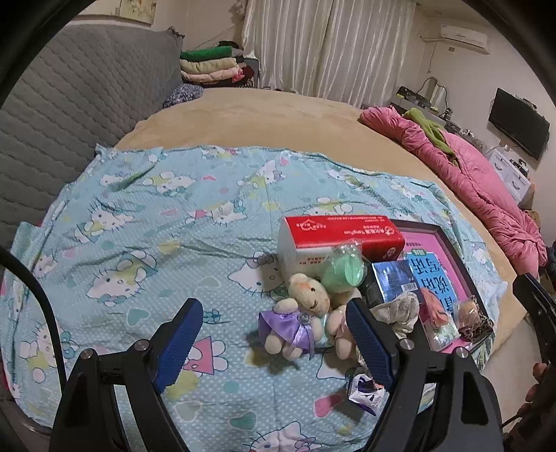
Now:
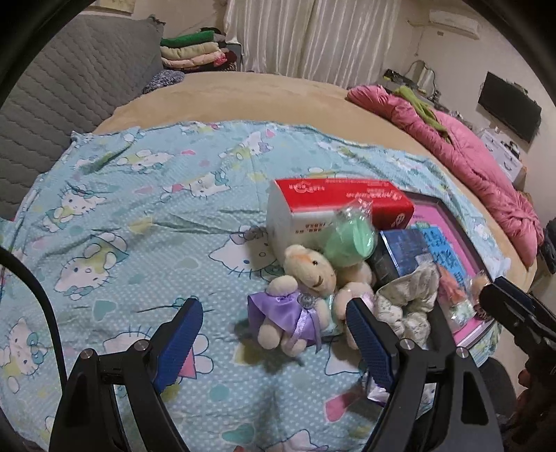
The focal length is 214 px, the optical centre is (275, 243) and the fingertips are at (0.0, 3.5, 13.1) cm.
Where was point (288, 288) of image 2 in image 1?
[290, 308]
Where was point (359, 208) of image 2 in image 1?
[351, 247]
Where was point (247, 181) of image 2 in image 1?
[262, 210]
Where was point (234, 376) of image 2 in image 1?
[243, 374]
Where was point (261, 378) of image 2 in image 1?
[265, 377]
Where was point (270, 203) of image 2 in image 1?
[281, 235]
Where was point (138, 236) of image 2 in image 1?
[166, 256]
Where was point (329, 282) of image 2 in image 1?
[323, 305]
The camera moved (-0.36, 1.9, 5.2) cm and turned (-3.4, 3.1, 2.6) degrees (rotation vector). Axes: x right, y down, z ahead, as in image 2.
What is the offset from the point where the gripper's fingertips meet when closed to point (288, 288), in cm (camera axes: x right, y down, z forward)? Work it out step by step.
Same point in image 1: (290, 308)
Lens distortion: small
Without the rotation = (290, 308) rotated by (3.4, -3.1, -2.6) degrees = (281, 294)
Parallax in x = 281 − 288 = -7 px, too small to triangulate
Estimated depth ≈ 17.4 cm
Right of the camera = (x − centre x) × depth / focal length = (288 − 275) × 17.4 / 214 = 1.1 cm
Down from the camera = (y − centre y) × depth / focal length = (288 − 243) × 17.4 / 214 = 3.7 cm
Offset = (right, down, depth) − fingertips = (1.1, 3.7, 17.4) − (0.0, 3.5, 13.1) = (1.1, 0.2, 4.3) cm
Between the fingers? no
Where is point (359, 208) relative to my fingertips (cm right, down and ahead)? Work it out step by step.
Same point in image 1: (351, 247)
Lens distortion: too large to triangulate
Estimated depth ≈ 19.3 cm
Right of the camera ≈ 8.0 cm
Down from the camera ≈ -3.4 cm
Offset = (right, down, depth) − fingertips = (8.0, -3.4, 19.3) − (0.0, 3.5, 13.1) = (8.0, -6.9, 6.2) cm
Between the fingers? no
